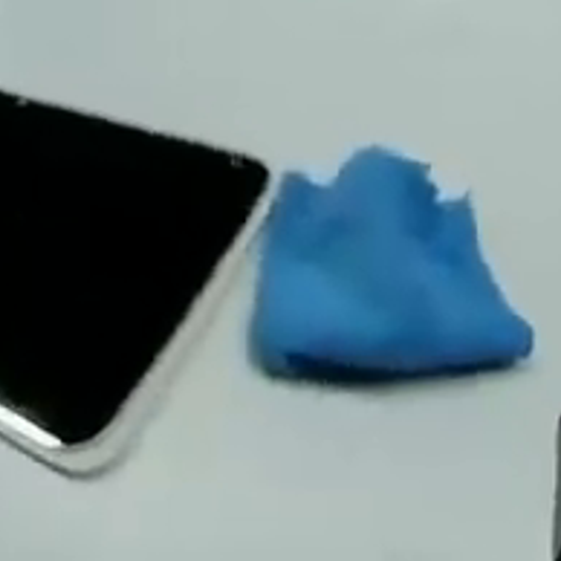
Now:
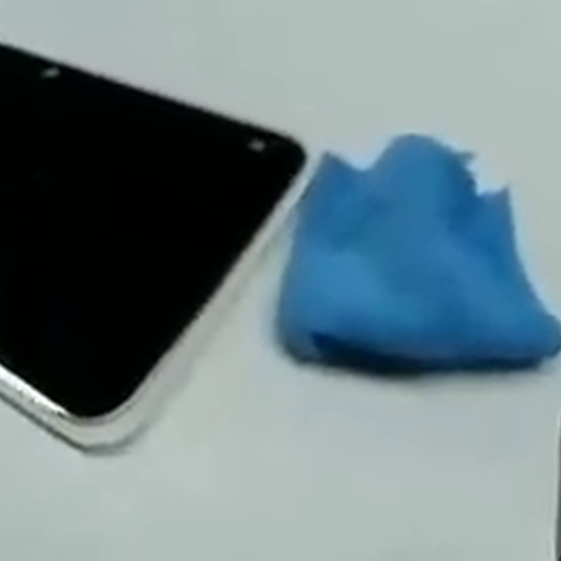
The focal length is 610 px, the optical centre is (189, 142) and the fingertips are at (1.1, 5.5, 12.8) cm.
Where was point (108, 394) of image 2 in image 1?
[91, 419]
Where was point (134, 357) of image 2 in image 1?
[115, 382]
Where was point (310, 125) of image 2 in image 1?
[272, 145]
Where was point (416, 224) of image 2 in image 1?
[380, 236]
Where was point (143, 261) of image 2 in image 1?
[117, 288]
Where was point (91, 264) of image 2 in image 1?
[67, 294]
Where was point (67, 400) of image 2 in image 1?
[53, 427]
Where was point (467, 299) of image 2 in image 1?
[433, 307]
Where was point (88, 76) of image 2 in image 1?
[55, 109]
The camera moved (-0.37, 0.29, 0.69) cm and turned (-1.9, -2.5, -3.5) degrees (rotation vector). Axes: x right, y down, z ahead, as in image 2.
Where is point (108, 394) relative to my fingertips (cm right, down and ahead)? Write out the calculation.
Same point in image 1: (91, 419)
Lens distortion: too large to triangulate
Estimated depth ≈ 18.1 cm
Right of the camera ≈ -2.6 cm
Down from the camera ≈ 8.0 cm
From the fingertips = (right, down, depth) − fingertips = (-2.6, 8.0, 18.1) − (1.1, 5.5, 12.8) = (-3.7, 2.5, 5.3) cm
Between the fingers? no
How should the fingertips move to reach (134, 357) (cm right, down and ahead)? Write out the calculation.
Same point in image 1: (115, 382)
Lens distortion: too large to triangulate
Estimated depth ≈ 19.2 cm
Right of the camera ≈ -1.8 cm
Down from the camera ≈ 7.1 cm
From the fingertips = (right, down, depth) − fingertips = (-1.8, 7.1, 19.2) − (1.1, 5.5, 12.8) = (-2.9, 1.6, 6.4) cm
Between the fingers? no
